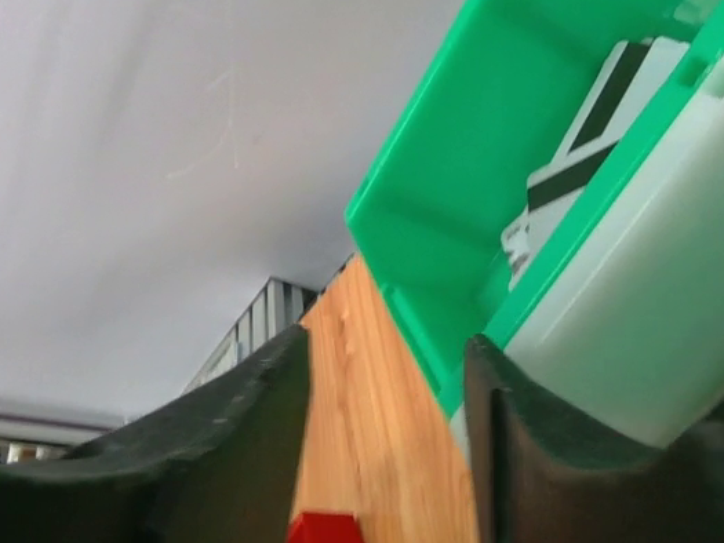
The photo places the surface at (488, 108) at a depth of 9.5 in.
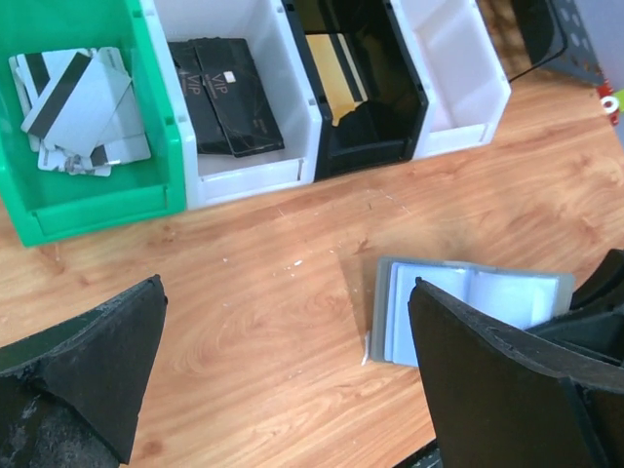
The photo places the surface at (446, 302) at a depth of 4.8 in.
